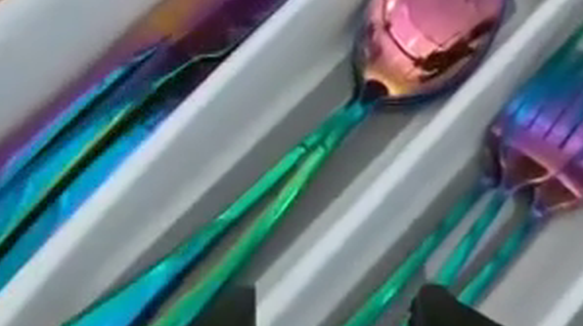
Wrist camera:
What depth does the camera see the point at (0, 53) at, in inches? 7.8in or so.
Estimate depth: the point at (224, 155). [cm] That's 22.1cm.
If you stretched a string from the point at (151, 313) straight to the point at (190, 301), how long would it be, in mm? 13mm
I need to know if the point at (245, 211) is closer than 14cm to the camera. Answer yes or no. No.
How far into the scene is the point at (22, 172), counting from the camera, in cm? Its depth is about 20.8cm.
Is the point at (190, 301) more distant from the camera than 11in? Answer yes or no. No.
